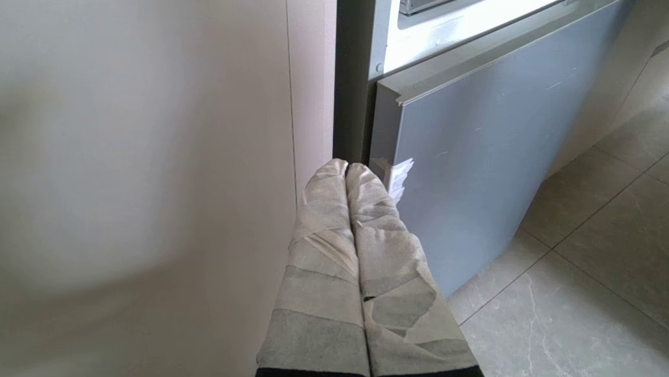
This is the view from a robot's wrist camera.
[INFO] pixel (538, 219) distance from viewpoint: 147.5 centimeters
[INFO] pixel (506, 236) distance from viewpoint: 121.1 centimeters
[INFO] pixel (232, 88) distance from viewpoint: 44.5 centimeters
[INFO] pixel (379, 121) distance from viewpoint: 57.6 centimeters
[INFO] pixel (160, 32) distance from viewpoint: 36.1 centimeters
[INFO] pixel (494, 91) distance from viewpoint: 64.8 centimeters
